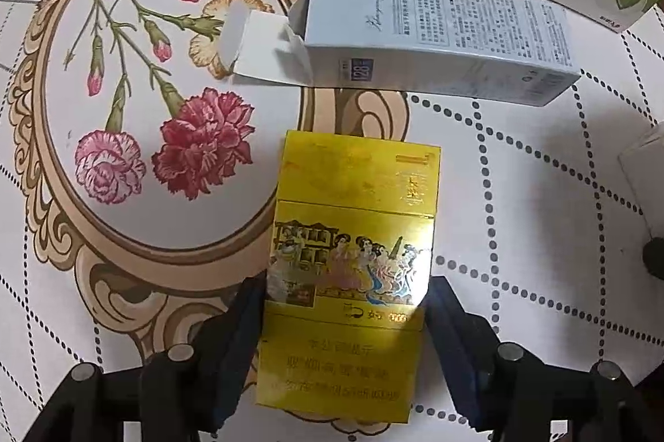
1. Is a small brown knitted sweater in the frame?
No
